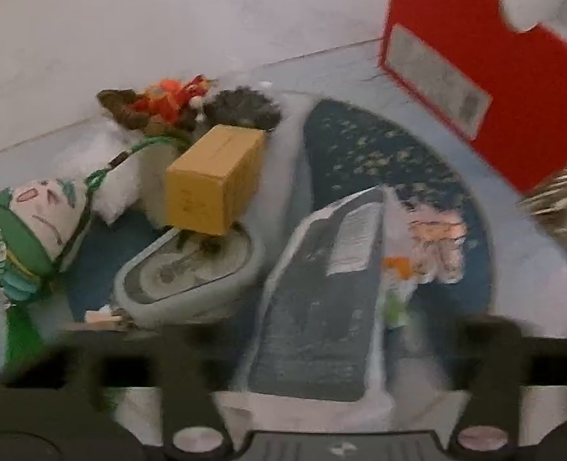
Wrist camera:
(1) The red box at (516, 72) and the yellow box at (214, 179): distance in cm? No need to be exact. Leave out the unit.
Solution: 19
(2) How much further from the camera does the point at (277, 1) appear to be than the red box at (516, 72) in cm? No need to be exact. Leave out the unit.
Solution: 17
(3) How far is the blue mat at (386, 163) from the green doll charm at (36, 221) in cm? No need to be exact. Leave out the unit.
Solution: 21
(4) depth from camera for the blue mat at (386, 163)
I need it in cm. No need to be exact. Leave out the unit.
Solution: 31
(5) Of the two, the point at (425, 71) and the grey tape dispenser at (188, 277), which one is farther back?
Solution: point at (425, 71)
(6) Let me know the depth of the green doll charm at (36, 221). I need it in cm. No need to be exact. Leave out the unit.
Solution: 22
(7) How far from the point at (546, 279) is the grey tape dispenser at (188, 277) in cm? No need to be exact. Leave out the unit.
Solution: 20
